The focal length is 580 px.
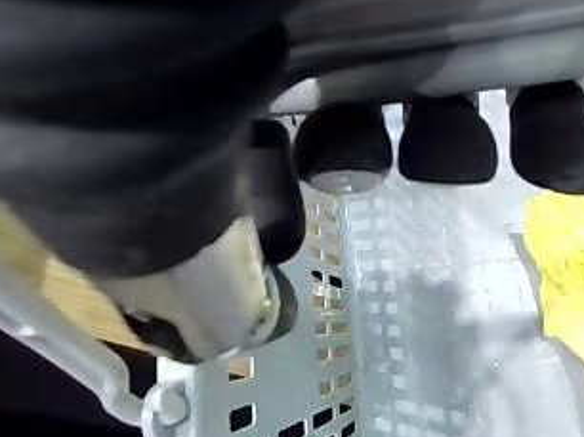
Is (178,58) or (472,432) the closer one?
(178,58)

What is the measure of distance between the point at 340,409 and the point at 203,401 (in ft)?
0.405

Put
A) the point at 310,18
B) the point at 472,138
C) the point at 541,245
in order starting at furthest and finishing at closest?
the point at 541,245 > the point at 472,138 > the point at 310,18

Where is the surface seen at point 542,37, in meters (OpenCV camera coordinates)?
(0.036, -0.026, 0.079)

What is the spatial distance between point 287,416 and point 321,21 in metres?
0.203

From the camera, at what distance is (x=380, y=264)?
1.122 feet

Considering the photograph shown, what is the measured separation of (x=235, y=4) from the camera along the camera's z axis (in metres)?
0.048

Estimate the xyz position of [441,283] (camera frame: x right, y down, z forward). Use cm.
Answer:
(8.8, 3.8, 33.4)

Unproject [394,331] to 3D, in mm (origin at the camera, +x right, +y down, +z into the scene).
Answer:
(60, 65, 337)

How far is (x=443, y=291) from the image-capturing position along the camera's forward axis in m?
0.333

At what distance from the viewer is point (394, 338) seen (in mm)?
337

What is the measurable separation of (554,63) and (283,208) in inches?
2.00

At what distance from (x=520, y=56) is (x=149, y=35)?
57mm

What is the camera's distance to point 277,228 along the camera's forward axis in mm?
103

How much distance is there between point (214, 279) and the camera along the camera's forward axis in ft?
0.253

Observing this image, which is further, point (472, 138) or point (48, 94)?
point (472, 138)

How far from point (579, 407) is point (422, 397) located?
0.271 ft

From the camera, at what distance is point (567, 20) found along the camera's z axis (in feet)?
0.251

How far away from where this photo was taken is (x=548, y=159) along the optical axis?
0.099 metres

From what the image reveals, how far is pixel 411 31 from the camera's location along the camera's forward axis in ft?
0.253

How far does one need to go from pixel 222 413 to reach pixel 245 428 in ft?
0.059

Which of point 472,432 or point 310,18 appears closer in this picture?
point 310,18

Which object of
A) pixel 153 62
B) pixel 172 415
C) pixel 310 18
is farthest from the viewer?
pixel 172 415
